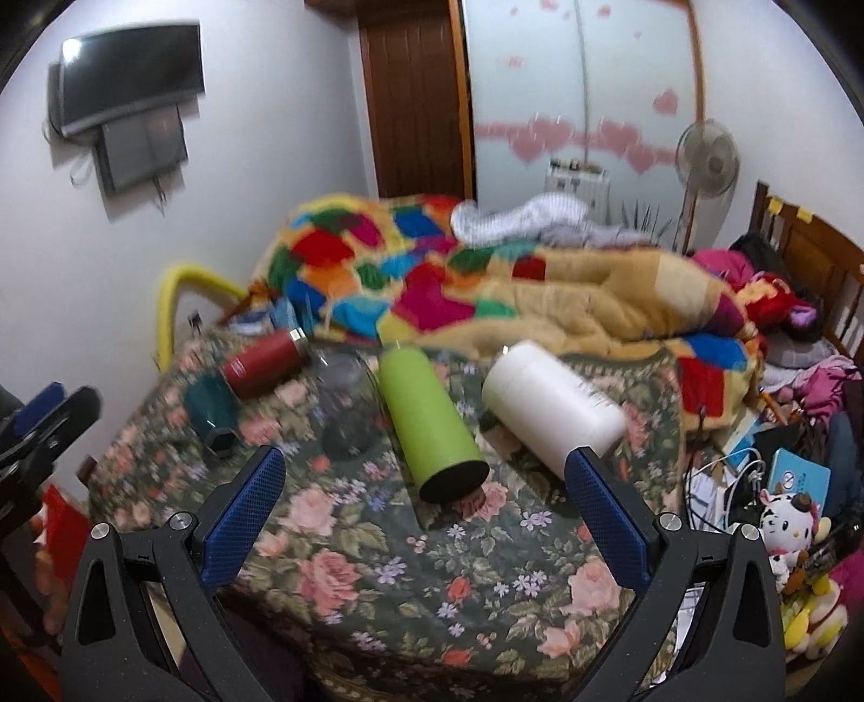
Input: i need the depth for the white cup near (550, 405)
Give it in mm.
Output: 271 millimeters
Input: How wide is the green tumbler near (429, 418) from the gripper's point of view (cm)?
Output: 6.2 centimeters
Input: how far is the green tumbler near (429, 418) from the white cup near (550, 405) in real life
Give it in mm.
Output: 109 millimeters
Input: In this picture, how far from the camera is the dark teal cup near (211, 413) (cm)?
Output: 33.8 centimeters
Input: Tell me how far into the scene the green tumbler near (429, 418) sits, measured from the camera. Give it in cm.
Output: 30.0 centimeters
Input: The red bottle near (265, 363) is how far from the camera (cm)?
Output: 41.8 centimeters
